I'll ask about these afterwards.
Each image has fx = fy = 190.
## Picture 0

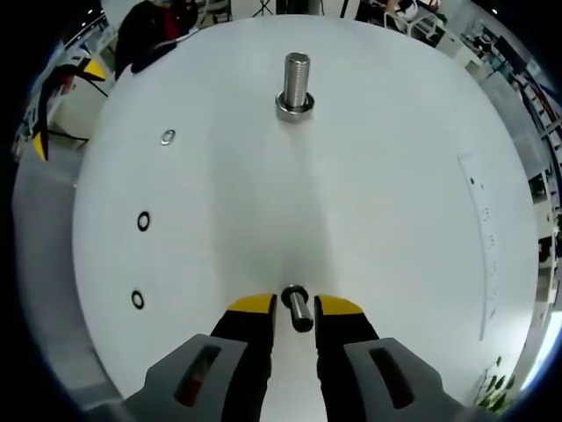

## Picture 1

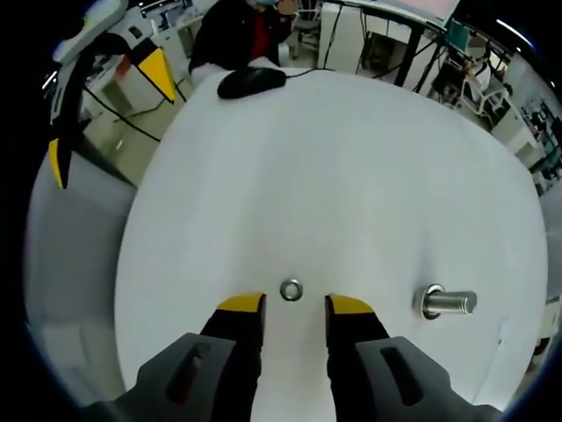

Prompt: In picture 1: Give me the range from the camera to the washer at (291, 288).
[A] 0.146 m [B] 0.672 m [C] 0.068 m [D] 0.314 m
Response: A

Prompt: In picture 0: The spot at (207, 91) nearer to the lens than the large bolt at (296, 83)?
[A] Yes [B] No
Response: B

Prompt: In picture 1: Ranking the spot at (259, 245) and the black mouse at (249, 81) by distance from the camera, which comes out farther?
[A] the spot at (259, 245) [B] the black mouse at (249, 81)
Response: B

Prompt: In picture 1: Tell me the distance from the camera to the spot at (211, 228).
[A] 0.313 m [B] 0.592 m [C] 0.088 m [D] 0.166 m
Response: D

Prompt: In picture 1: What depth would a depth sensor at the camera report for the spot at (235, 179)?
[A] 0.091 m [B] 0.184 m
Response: B

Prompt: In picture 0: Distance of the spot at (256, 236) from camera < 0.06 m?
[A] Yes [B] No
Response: B

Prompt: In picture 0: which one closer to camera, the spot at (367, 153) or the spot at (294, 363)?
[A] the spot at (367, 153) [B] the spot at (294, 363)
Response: B

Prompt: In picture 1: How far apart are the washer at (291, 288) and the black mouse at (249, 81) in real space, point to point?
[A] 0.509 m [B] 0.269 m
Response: B

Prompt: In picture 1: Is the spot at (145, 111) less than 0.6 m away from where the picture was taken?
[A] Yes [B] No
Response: B

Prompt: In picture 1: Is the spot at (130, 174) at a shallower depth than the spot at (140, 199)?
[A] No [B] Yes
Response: A

